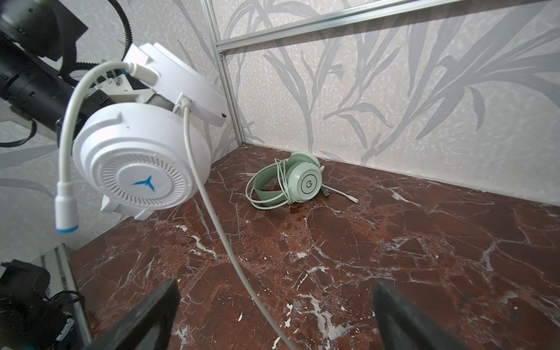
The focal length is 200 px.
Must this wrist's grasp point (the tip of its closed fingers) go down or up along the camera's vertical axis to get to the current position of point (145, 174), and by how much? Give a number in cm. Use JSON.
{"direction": "up", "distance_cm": 5.2}

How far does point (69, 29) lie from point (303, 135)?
25.76 inches

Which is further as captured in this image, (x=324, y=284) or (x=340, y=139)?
(x=340, y=139)

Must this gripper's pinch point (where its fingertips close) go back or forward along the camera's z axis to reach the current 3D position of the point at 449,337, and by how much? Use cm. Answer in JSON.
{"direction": "back", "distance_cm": 3.4}

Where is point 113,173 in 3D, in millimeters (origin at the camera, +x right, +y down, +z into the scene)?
(-129, -2, 160)

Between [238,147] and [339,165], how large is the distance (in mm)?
483

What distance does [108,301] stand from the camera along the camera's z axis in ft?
1.355

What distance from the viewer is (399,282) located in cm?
34.5

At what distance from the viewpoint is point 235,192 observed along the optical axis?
2.136 ft

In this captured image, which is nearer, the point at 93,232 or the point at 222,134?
the point at 93,232

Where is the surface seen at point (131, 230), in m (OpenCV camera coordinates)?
(-0.418, 0.150, 0.584)

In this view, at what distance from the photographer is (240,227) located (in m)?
0.517

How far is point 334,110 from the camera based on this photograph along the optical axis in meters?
0.656

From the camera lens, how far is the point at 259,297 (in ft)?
1.200

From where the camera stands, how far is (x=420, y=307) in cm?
31.1

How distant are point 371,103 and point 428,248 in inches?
15.16

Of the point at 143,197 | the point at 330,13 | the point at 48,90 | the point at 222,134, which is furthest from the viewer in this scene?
the point at 222,134

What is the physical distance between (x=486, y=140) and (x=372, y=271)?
40.9 cm

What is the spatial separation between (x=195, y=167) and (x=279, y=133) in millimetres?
715

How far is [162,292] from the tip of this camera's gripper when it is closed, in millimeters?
47

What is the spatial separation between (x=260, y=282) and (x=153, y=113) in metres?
0.344

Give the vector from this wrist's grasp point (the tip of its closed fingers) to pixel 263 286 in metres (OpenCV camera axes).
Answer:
(-0.016, 0.149, 0.288)

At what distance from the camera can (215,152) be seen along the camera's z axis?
0.938 m

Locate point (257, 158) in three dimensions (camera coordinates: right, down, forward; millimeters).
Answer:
(-63, -70, 816)

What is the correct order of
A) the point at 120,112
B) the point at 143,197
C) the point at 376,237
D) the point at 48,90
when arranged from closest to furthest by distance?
the point at 120,112 < the point at 143,197 < the point at 48,90 < the point at 376,237

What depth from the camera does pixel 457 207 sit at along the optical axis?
450 mm

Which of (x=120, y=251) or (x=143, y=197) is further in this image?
(x=120, y=251)
